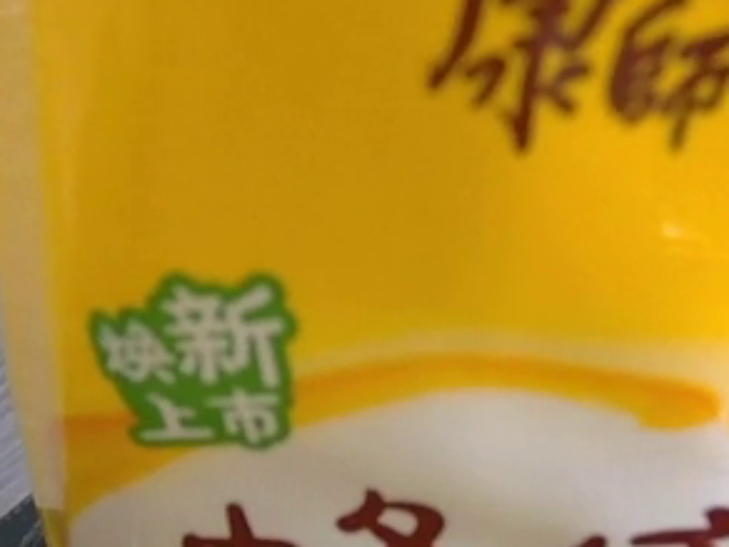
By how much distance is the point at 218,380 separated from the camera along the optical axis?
0.062m

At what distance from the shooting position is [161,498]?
0.069m

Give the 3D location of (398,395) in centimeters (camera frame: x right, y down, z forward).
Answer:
(0.2, 0.8, 6.0)

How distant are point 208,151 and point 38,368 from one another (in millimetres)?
23

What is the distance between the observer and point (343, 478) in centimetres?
6.4

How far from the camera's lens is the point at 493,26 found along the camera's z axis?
1.99 inches

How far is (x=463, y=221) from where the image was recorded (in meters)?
0.055

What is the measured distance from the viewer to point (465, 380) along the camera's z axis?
0.060 metres

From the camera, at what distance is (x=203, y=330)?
0.198ft

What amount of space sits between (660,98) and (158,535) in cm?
4.6

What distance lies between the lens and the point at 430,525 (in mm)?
65

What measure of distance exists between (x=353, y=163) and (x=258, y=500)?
25 millimetres

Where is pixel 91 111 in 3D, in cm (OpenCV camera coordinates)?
(-1.6, -0.9, 5.7)

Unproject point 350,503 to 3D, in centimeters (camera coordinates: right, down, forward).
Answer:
(-0.1, 1.5, 6.5)

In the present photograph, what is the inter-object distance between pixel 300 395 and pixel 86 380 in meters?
0.015

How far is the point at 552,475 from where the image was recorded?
0.207 ft

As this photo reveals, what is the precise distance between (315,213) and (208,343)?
0.012 m

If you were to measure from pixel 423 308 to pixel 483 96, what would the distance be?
1.3 cm
